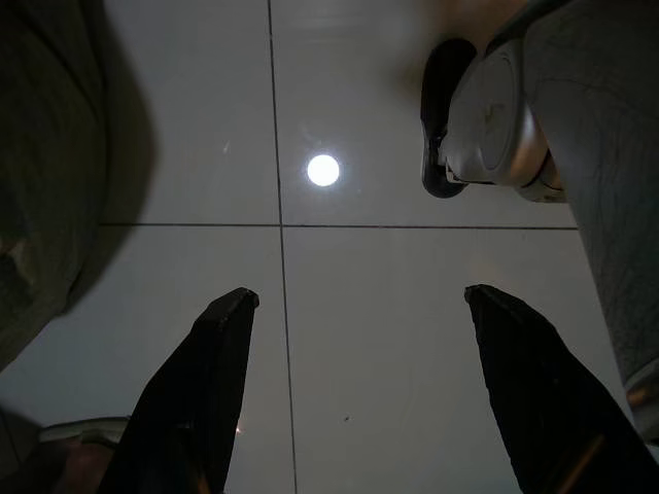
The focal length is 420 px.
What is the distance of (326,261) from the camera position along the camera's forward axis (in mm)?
615

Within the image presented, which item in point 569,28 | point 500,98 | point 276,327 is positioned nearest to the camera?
point 569,28

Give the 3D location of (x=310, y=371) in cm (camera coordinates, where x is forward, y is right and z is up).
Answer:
(67.9, -3.9, -20.1)

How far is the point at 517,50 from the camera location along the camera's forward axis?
0.20m

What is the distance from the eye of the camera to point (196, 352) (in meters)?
0.08

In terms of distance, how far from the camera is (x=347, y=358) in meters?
0.67

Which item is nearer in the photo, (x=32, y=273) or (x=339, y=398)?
(x=32, y=273)

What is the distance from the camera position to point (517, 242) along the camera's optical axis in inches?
23.06

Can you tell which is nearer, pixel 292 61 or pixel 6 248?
pixel 6 248

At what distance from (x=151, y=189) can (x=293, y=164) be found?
198mm

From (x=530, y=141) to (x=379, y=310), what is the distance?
465 millimetres

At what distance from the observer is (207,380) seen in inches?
2.86

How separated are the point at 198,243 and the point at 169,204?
2.66 inches

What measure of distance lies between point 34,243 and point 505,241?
1.782 feet

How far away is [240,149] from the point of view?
0.56 metres

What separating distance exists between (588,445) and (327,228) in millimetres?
540

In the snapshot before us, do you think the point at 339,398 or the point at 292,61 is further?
the point at 339,398

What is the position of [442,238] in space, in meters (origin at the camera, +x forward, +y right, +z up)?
(0.593, 0.152, 0.012)

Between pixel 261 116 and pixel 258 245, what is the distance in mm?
179

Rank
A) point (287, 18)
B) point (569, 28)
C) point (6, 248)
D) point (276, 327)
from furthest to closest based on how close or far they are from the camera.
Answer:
point (276, 327)
point (287, 18)
point (6, 248)
point (569, 28)

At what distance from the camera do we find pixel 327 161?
567 millimetres

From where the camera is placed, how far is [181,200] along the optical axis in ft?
1.92

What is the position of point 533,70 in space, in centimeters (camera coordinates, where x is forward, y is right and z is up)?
(17.9, 8.5, 7.5)
